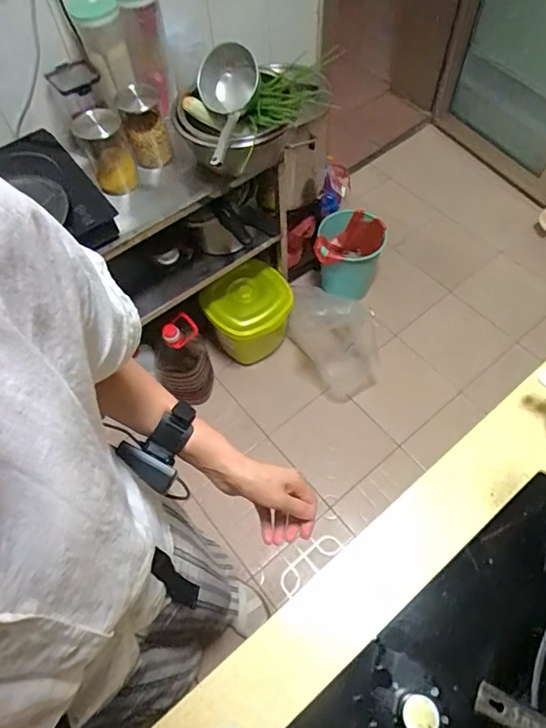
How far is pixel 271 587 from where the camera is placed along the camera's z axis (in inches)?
53.18

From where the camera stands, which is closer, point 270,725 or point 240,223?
point 270,725

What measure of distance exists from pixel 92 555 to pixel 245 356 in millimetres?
1387

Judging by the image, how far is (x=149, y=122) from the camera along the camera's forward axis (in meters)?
1.115

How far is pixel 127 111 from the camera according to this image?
109.1cm

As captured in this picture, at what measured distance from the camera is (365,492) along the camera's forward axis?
1.475 meters

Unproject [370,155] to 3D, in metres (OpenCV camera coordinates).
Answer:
(0.456, -0.978, 2.246)

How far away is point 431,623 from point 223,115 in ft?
3.517

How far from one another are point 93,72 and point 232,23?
0.450 metres

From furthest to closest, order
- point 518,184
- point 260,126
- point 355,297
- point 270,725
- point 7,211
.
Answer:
1. point 518,184
2. point 355,297
3. point 260,126
4. point 270,725
5. point 7,211

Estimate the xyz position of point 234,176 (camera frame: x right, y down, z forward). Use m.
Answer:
(-0.089, -0.438, 1.120)

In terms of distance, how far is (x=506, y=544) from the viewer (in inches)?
23.42

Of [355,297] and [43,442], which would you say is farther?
[355,297]

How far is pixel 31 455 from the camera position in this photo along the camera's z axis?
25.2cm

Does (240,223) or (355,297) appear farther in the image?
(355,297)

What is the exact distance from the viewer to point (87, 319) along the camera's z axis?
308mm

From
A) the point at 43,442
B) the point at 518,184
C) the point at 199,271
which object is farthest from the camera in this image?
the point at 518,184

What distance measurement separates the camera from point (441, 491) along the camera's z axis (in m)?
0.648

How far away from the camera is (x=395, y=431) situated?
5.095 ft

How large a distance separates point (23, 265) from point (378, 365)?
1469 mm

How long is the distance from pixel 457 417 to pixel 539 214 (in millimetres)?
909

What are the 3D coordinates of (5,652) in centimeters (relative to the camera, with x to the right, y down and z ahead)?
(-14.3, 15.4, 25.6)

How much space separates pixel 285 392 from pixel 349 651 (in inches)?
43.95
